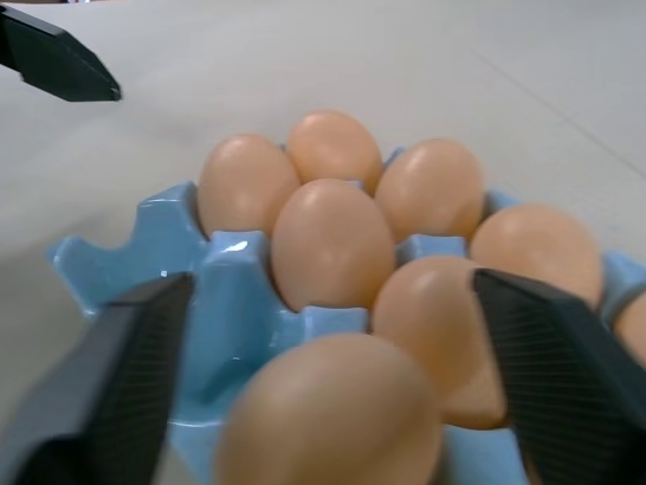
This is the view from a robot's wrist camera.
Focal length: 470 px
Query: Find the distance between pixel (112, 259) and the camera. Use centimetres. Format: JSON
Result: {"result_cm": 16.0}
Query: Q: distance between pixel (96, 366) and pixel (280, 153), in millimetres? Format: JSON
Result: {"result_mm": 123}
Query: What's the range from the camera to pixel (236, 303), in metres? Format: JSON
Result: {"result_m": 0.139}
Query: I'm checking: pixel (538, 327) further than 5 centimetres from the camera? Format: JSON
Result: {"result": true}
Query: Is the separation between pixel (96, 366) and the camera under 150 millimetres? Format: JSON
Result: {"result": true}
